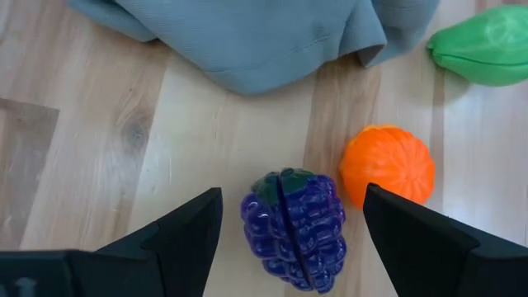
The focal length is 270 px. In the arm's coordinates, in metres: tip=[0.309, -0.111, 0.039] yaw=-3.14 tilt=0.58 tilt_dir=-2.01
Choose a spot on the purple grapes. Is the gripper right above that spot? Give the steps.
Purple grapes: pixel (294, 228)
Going straight down, the gripper lands at: (287, 197)
Error right in the picture: about 0.003 m
Error up in the picture: about -0.013 m
Picture right, in the arm's axes = (cos(yaw), sin(yaw)) = (cos(-3.14), sin(-3.14)) = (-1.000, -0.002)
Picture up, in the arm's axes = (-sin(yaw), cos(yaw)) = (0.002, -1.000)
Move = error right * picture right + error up * picture up = 0.003 * (-1.000, -0.002) + (-0.013) * (0.002, -1.000) = (-0.003, 0.013) m
New position = tip + move = (0.309, -0.111) + (-0.003, 0.013) = (0.306, -0.098) m
Length of the move = sqrt((-0.003)^2 + 0.013^2) = 0.013 m
Lined up (within 0.02 m)? 0.013 < 0.02, so yes
